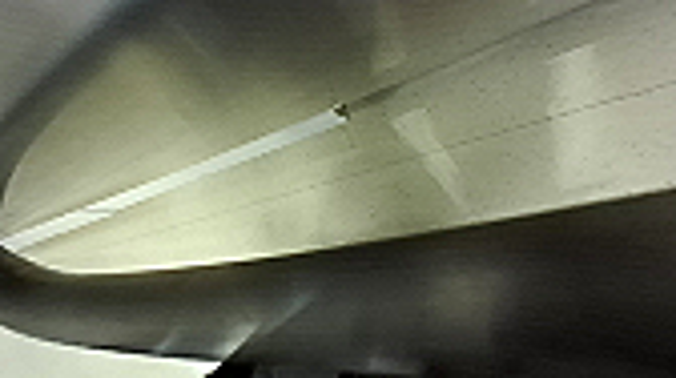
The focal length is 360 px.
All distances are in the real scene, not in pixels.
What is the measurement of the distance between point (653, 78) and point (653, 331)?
0.58m

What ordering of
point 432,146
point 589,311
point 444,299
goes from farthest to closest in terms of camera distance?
point 432,146, point 444,299, point 589,311

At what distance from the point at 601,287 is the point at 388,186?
0.61 meters

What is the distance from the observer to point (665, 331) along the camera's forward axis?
143mm

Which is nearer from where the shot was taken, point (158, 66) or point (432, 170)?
point (158, 66)

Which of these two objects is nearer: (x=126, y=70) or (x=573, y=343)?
(x=573, y=343)

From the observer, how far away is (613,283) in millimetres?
160

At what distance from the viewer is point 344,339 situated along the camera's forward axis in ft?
0.76

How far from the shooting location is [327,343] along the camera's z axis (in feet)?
0.79

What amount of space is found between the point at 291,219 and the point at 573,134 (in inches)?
24.31

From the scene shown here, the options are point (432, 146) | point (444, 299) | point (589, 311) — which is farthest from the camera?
point (432, 146)

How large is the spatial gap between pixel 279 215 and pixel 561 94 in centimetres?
65.5

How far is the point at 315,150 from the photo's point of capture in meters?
0.83

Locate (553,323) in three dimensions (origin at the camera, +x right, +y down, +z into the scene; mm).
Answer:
(102, 64, 172)

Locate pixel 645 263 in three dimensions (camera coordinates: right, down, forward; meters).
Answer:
(0.131, 0.032, 0.154)

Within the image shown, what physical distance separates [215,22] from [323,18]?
0.207 ft

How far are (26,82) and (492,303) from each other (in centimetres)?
28.2

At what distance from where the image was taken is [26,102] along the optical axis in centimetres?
21.5

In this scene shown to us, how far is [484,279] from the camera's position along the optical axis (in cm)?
19.7

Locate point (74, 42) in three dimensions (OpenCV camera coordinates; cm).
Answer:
(-13.1, -7.3, 18.0)

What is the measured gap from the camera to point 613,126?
0.59 m

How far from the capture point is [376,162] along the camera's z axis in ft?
2.52
